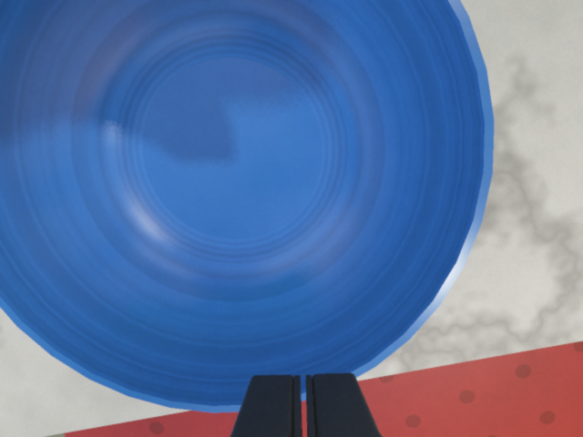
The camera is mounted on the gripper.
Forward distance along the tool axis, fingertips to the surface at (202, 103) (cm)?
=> 12.1
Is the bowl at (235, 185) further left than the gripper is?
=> yes
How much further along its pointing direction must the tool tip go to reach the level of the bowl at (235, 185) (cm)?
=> 12.0
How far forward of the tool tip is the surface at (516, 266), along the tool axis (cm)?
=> 12.0
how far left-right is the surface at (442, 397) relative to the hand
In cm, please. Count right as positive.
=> +7.3
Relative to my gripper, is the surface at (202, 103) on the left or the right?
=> left
